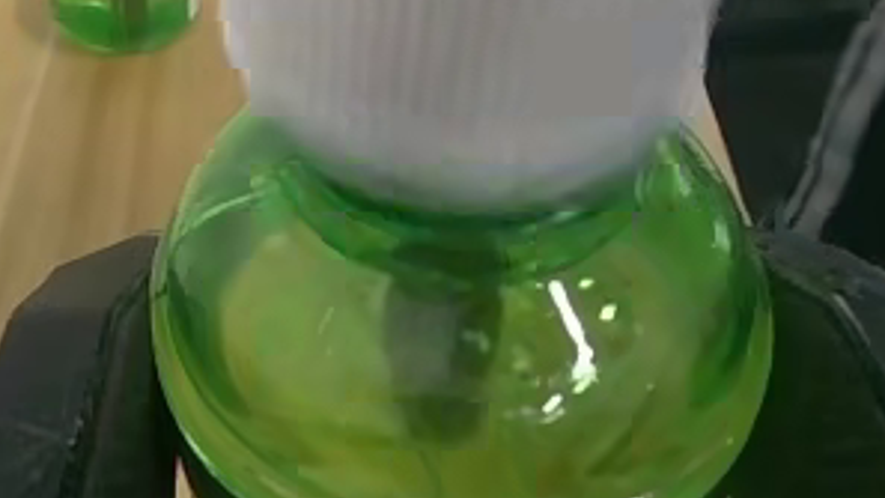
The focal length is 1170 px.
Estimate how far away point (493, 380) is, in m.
0.07
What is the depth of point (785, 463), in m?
0.08
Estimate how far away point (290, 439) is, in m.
0.07
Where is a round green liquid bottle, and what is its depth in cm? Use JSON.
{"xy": [469, 430], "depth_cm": 6.8}
